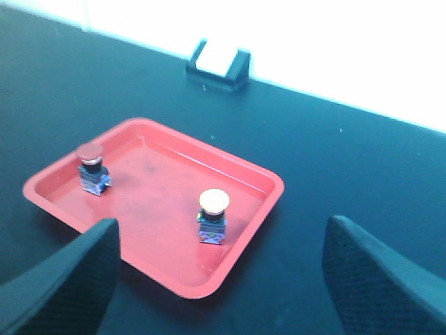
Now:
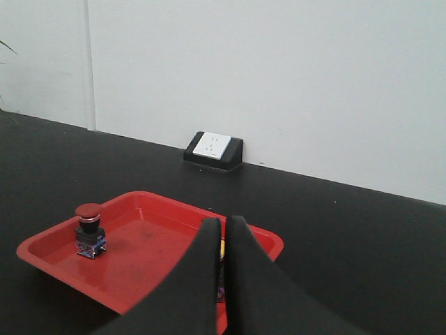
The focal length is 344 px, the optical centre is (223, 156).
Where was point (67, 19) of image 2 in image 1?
out of view
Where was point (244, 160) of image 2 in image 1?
[250, 77]
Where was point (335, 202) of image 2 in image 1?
[340, 130]
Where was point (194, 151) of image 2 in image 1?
[198, 66]
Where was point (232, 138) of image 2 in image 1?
[238, 51]
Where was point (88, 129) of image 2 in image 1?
[83, 30]
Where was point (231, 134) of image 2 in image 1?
[237, 45]
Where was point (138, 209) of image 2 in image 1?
[140, 137]
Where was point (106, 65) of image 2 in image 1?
out of view
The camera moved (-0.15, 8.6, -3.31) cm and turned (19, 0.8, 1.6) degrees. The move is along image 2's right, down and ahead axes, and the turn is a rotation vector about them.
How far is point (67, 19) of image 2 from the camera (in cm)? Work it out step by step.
In image 1: out of view, so can't triangulate
Depth by eye ≈ 114.7 cm
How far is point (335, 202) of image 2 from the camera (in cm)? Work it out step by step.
In image 1: (340, 130)
Lens distortion: small
Corrected for the turn = (340, 130) rotated by (-19, -0.8, -1.6) degrees = (339, 243)
Shift in y = 243 − 202 = 41 px
Pixels from centre = 243 − 156 = 87 px
Depth = (focal length × move down − pixels from centre × move ahead) / shift = (344 × 8.6 − 87 × (-3.31)) / 41 = (2958.4 − (-287.97)) / 41 = 3246.37 / 41 = 79.2 cm
